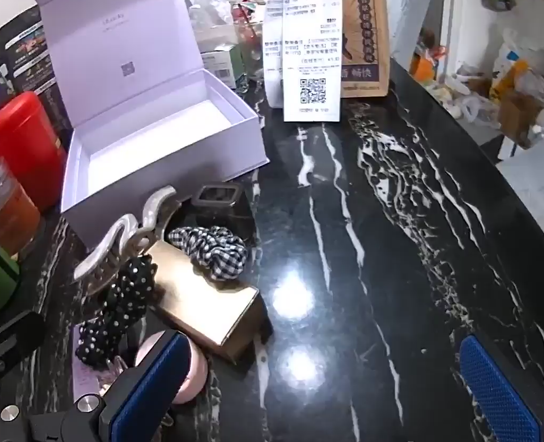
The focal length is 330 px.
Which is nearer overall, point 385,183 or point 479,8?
point 385,183

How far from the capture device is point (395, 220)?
10.60 inches

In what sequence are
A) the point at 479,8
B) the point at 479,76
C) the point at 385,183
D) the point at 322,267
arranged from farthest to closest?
the point at 479,76
the point at 479,8
the point at 385,183
the point at 322,267

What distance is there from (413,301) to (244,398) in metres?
0.137

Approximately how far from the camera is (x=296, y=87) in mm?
384

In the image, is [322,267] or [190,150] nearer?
[322,267]

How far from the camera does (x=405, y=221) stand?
267 mm

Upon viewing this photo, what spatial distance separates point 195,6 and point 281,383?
598 mm

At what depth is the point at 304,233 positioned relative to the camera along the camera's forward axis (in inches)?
10.94

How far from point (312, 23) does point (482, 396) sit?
409mm

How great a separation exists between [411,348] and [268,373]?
3.84 inches

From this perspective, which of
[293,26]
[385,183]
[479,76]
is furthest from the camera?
[479,76]

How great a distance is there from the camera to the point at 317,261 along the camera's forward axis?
25.5 cm

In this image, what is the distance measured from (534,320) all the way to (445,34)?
205.5 cm

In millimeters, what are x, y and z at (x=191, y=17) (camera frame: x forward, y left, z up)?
(501, 161, 366)

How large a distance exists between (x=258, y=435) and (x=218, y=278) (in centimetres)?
10.3

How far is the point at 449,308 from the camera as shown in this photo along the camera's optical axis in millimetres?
205

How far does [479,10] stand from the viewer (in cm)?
142.1

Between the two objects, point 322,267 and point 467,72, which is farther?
point 467,72

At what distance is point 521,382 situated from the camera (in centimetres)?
6.1

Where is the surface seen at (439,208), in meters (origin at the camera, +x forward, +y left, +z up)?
(0.269, -0.151, 0.012)

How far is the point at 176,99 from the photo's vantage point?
47.2 centimetres

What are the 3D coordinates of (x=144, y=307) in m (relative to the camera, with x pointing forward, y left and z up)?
(0.207, 0.089, -0.057)
